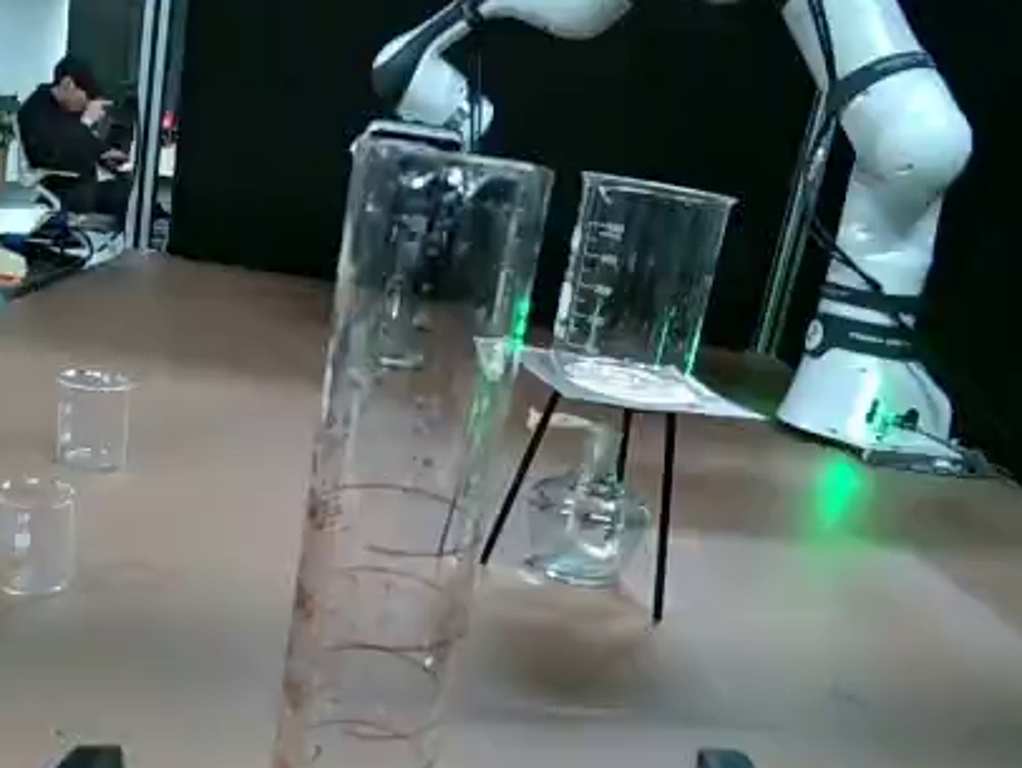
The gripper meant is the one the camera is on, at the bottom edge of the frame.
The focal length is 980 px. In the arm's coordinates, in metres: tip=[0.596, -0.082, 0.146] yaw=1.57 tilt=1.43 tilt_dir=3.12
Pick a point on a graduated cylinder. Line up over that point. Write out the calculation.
Graduated cylinder: pixel (376, 635)
Spot straight below the gripper: below the picture
Offset right in the picture ≈ -0.010 m
Offset up in the picture ≈ 0.015 m
Picture right, in the arm's axes = (cos(yaw), sin(yaw)) = (cos(1.57), sin(1.57)) = (0.001, 1.000)
Picture up, in the arm's axes = (-sin(yaw), cos(yaw)) = (-1.000, 0.001)
Move = offset right · picture right + offset up · picture up = -0.010 · (0.001, 1.000) + 0.015 · (-1.000, 0.001) = (-0.015, -0.010) m
Goal = tip + move = (0.596, -0.082) + (-0.015, -0.010) = (0.581, -0.092) m
Length of the move = √((-0.015)² + (-0.010)²) = 0.018 m
Lined up before moving (within 0.02 m)? 0.018 < 0.02, so yes
